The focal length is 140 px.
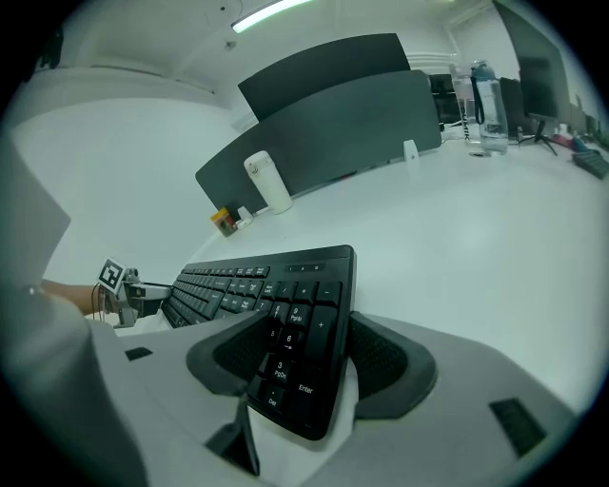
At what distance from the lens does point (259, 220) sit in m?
0.460

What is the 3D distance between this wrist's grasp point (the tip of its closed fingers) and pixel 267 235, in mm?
240

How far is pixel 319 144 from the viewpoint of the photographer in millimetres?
355

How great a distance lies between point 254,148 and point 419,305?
49.2 cm

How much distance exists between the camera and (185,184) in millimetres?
1132

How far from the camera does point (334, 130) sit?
1.080ft

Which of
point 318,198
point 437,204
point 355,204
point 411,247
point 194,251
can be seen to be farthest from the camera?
point 194,251

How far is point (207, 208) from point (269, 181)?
4.461ft

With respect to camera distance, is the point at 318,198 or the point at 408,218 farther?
the point at 318,198

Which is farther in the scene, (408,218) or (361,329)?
(408,218)

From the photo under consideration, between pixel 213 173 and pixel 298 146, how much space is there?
0.988 feet

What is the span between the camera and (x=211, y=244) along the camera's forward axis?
1.680 feet

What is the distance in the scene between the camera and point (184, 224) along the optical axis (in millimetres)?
1047

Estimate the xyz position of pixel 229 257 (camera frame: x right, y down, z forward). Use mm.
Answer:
(-185, 37, 328)

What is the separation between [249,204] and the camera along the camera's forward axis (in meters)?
0.486

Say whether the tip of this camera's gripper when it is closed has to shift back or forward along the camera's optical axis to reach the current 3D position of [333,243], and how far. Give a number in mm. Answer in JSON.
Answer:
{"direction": "forward", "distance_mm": 93}

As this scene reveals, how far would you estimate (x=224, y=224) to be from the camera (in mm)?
456

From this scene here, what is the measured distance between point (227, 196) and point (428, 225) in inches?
21.88

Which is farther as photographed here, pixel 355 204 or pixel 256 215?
pixel 256 215

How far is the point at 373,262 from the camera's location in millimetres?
144

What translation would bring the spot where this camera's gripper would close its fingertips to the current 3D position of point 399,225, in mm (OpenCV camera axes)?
(127, -74, 60)

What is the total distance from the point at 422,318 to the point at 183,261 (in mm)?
1387

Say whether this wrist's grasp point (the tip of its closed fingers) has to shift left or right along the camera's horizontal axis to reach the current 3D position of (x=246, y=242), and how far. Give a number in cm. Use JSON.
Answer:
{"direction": "left", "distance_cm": 14.2}

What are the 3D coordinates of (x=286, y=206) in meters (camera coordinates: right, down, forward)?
(-0.054, -0.101, 0.406)

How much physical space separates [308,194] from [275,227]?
174 millimetres

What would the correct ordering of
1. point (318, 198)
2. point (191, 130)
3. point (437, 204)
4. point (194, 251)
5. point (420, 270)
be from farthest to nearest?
point (191, 130)
point (194, 251)
point (318, 198)
point (437, 204)
point (420, 270)

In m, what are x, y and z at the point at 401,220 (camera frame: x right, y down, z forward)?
(0.127, -0.029, 0.172)
